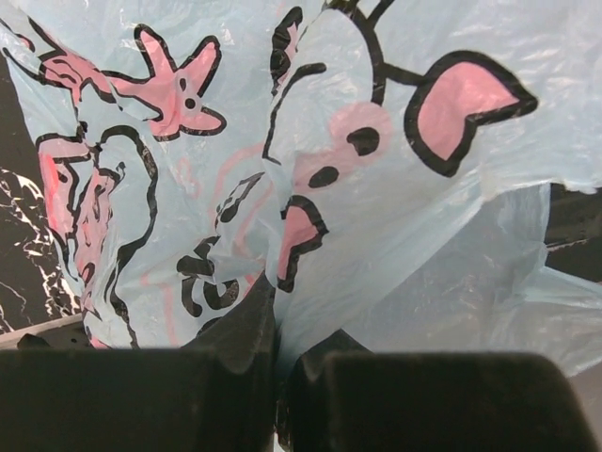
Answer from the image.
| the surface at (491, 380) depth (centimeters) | 3 |
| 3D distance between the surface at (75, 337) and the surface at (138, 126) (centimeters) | 34 |
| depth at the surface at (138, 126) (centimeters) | 18 |
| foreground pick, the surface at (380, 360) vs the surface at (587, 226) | surface at (380, 360) |
